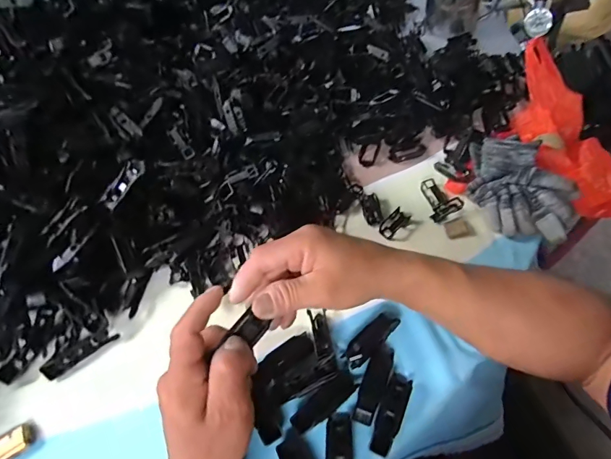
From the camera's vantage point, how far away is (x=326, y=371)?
14.86 inches

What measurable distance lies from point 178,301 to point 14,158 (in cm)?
22.4

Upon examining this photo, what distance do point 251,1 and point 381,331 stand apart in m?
0.59

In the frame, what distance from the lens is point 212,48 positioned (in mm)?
604

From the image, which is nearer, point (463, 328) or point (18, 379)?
point (463, 328)

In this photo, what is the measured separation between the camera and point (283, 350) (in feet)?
1.33

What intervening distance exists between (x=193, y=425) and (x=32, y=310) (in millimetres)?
258

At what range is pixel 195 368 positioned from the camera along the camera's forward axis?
319mm

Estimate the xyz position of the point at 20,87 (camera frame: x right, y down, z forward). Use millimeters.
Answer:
(-306, -156, 482)

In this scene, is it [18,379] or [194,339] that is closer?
[194,339]

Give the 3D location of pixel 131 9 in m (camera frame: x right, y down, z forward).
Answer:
(-0.254, -0.329, 0.629)

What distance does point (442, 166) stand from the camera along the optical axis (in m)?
0.48

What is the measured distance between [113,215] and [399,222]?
0.32 metres

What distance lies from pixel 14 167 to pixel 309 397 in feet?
1.25

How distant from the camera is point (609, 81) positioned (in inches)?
36.18

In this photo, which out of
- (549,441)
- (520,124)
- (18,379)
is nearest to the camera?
(18,379)

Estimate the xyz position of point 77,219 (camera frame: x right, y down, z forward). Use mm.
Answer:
(-241, -12, 473)

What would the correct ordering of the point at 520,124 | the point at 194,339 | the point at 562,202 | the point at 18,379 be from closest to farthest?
the point at 194,339 < the point at 562,202 < the point at 18,379 < the point at 520,124

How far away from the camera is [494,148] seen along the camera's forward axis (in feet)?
1.50

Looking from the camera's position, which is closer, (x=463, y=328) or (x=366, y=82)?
(x=463, y=328)

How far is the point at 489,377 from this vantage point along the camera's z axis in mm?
402

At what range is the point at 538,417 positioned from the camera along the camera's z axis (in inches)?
22.60

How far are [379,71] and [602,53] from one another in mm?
754
